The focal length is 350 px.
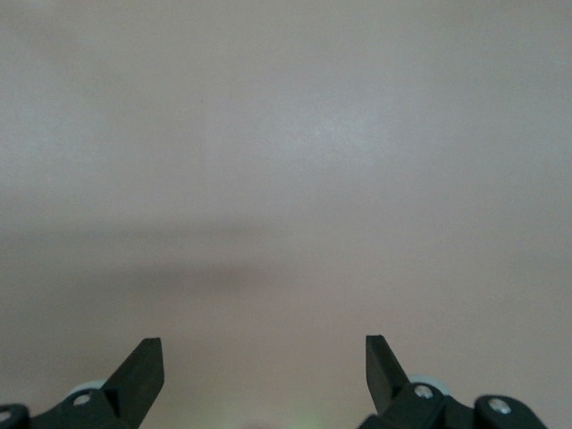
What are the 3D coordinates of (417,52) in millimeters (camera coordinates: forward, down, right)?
(613, -292, 231)

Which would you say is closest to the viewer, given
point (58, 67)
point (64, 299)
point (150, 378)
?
point (150, 378)

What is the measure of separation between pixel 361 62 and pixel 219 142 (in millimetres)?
291

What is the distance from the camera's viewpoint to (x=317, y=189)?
640mm

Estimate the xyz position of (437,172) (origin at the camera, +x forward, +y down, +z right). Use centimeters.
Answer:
(64.3, -8.0, 27.8)

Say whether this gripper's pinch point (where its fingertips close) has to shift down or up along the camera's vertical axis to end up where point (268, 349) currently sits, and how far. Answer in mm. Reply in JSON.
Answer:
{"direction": "down", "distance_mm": 201}

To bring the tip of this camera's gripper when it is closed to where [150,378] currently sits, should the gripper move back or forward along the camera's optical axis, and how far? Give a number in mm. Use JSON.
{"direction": "back", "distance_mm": 24}

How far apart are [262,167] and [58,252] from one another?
0.410 metres

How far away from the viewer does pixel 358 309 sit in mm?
672

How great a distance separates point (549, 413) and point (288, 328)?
577 millimetres

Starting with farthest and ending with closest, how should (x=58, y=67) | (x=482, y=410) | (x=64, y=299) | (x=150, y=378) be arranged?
(x=64, y=299), (x=58, y=67), (x=150, y=378), (x=482, y=410)

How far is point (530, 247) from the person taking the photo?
66.6cm

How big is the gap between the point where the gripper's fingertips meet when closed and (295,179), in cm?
48.9

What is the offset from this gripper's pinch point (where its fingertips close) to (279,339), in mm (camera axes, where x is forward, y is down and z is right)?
(510, 181, -7)

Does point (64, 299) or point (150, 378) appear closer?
point (150, 378)

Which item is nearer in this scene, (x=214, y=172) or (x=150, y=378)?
(x=150, y=378)

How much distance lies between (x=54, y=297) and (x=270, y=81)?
566 mm

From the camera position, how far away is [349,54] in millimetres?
610

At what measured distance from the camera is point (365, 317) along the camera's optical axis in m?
0.675

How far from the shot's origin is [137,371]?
0.413 ft

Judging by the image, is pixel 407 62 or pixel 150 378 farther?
pixel 407 62

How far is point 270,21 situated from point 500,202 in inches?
21.16

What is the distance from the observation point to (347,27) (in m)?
0.603

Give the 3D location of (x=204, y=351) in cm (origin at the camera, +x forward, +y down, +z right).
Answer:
(67.2, 26.5, -16.4)

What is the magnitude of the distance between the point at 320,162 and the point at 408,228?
210mm

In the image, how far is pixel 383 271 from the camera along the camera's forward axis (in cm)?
66.4

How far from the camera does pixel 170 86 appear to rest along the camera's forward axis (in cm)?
60.7
